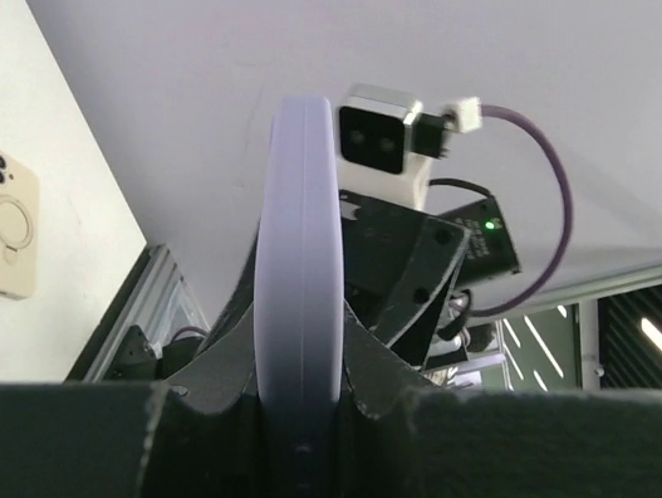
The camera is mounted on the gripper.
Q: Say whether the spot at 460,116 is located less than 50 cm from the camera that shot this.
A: Yep
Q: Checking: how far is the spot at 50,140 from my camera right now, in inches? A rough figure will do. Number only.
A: 23
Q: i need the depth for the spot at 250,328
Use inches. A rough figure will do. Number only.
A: 4
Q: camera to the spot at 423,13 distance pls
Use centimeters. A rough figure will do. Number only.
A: 68
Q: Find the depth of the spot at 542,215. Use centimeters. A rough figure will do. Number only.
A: 85
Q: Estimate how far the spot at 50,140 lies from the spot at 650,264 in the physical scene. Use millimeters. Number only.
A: 989
